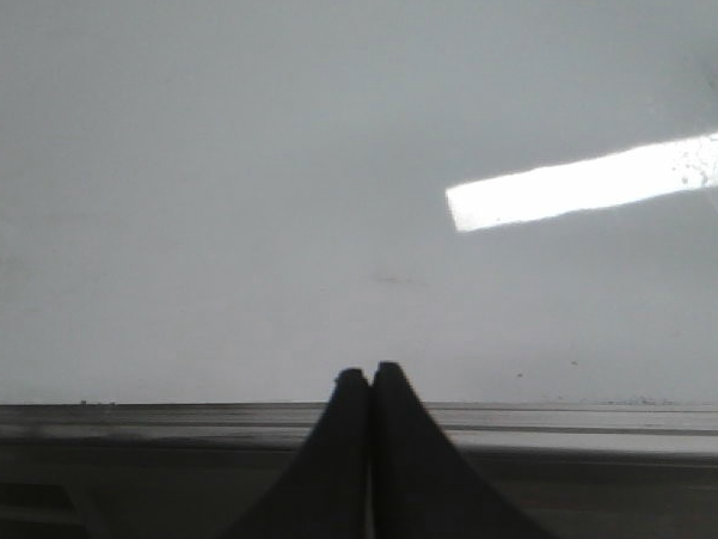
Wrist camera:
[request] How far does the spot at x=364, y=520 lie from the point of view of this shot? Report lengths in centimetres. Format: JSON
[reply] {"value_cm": 7}
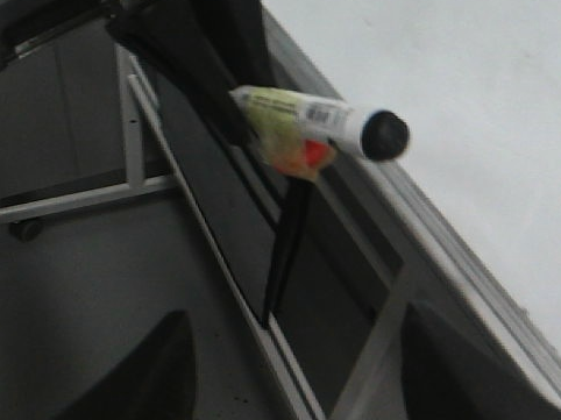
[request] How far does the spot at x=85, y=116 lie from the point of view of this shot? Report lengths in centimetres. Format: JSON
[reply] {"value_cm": 113}
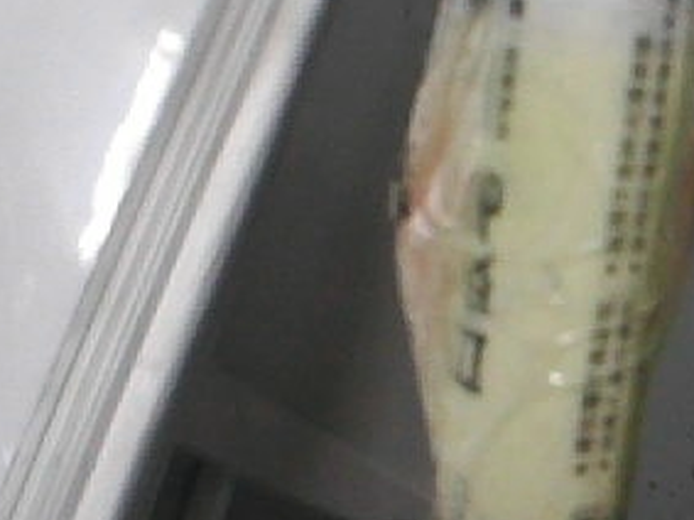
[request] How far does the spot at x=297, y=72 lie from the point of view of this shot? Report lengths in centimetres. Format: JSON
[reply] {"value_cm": 22}
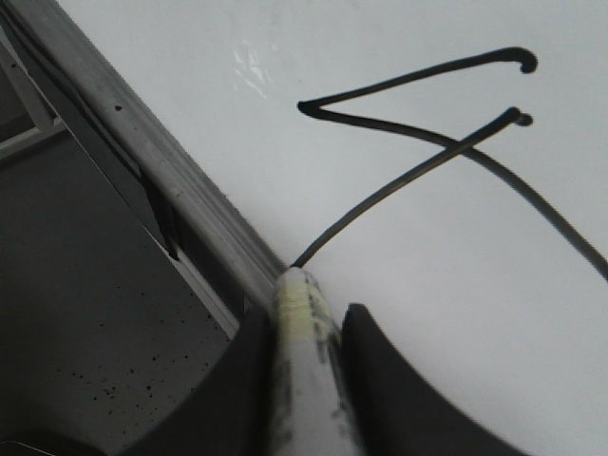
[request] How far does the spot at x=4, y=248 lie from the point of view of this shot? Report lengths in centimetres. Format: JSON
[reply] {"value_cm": 105}
